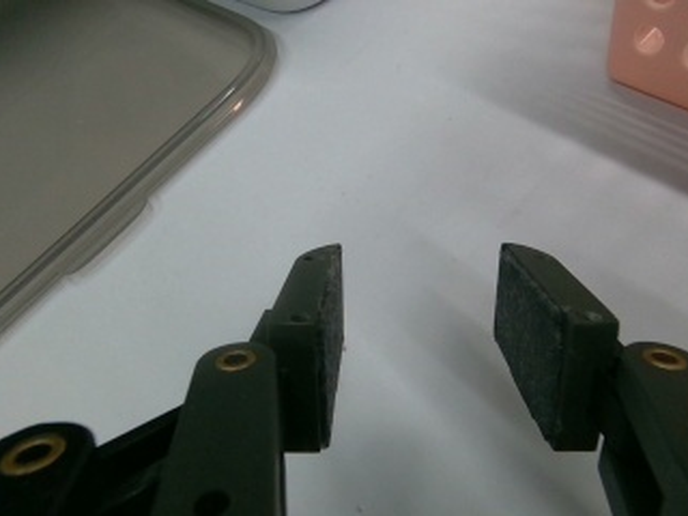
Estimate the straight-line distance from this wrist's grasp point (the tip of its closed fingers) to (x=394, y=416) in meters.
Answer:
0.042

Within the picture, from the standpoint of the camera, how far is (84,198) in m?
0.213

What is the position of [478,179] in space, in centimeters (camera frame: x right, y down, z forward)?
(4.6, -2.7, 15.7)

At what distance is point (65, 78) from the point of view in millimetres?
271

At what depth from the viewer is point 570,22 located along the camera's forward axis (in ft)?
0.582

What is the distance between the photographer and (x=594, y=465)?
0.107m

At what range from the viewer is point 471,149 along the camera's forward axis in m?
0.164

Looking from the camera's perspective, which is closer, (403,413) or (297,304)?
(297,304)

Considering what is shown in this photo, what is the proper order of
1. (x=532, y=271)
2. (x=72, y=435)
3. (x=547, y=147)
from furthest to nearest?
(x=547, y=147) → (x=532, y=271) → (x=72, y=435)

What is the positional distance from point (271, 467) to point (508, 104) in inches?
6.18

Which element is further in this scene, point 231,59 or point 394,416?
point 231,59

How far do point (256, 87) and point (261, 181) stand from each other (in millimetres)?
55

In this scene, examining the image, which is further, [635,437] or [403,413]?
[403,413]

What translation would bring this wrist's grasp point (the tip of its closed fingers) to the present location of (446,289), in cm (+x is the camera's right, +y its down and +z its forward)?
(1.3, 0.3, 3.0)

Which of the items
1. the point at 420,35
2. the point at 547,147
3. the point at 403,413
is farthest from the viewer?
the point at 420,35

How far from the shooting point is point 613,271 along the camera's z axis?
127 millimetres

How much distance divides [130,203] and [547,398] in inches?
7.21

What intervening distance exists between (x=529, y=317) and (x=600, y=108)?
0.111 meters

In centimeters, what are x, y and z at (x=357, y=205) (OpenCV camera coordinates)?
(0.5, -1.9, 16.8)

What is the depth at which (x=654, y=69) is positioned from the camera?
5.48 inches

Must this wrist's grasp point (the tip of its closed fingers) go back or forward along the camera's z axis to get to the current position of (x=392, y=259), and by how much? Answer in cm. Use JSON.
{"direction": "forward", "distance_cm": 4.2}

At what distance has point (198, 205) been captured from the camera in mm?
193

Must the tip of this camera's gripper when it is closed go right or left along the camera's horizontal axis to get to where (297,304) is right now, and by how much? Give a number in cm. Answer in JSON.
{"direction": "left", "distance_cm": 2.6}

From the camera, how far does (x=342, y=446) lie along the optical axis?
0.425 ft

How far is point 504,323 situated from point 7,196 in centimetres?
23.7

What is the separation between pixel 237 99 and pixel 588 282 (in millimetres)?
165

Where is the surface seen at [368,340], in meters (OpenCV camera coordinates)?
(0.008, 0.025, 0.142)
